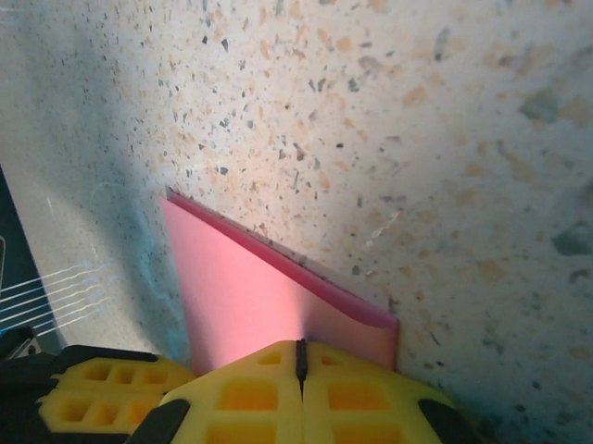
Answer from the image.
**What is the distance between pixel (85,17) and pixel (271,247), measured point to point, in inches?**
4.8 in.

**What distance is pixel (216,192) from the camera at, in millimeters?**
105 mm.

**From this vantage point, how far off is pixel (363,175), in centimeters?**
6.5 cm.

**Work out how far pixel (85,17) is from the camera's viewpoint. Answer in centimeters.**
13.7 cm.

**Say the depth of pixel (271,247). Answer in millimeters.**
93 mm.

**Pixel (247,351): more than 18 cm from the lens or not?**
No.

